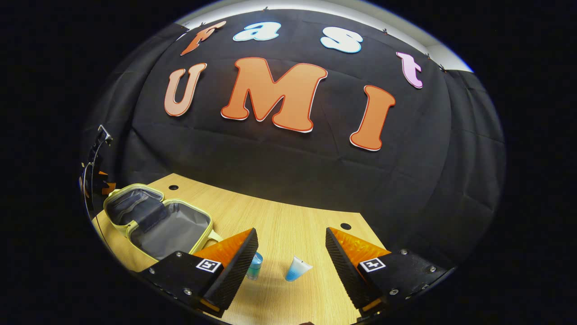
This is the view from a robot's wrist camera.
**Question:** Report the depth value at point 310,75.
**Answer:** 42.0 cm

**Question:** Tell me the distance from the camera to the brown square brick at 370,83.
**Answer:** not visible

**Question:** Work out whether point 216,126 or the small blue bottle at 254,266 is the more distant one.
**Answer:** point 216,126

